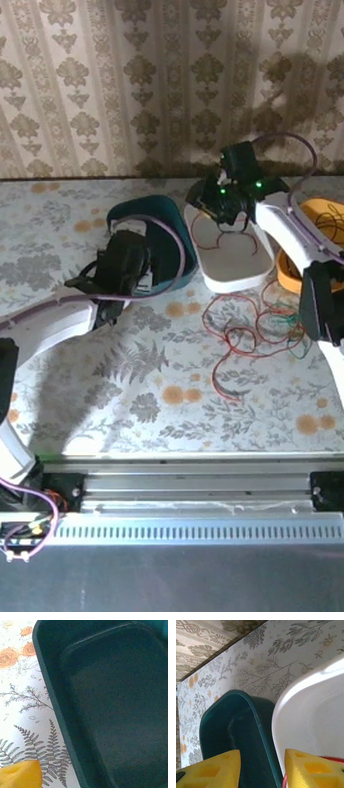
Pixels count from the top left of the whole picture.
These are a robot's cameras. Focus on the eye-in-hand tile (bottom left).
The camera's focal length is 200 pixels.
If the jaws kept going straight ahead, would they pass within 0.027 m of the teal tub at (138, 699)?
no

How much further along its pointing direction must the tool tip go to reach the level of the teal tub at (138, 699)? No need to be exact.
0.14 m

